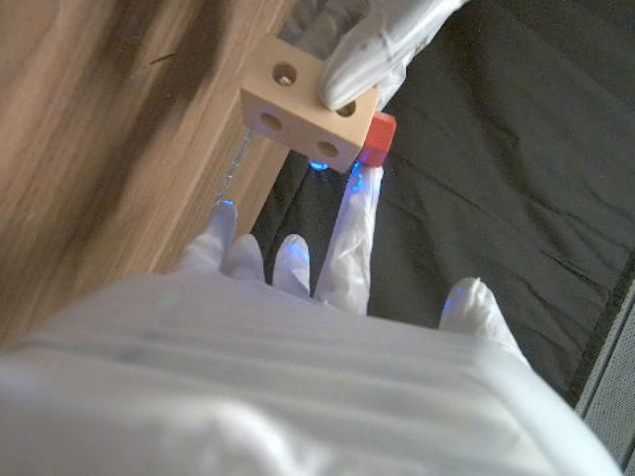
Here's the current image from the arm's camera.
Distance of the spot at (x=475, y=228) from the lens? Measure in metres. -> Somewhere near 0.661 metres.
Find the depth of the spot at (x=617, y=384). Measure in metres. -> 1.061 metres, roughly.
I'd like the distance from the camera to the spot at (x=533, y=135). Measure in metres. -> The depth is 0.677 metres.
